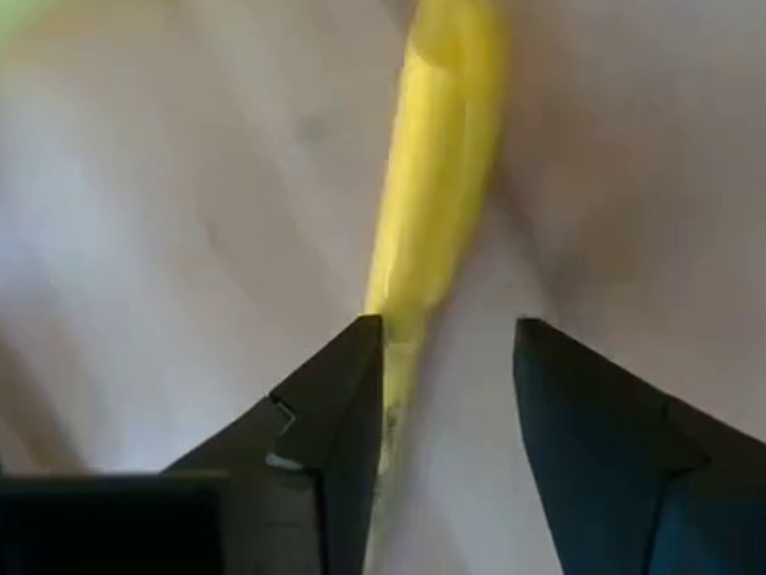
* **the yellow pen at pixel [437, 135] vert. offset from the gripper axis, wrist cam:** up 3.7 cm
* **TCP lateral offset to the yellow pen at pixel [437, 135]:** left 0.3 cm
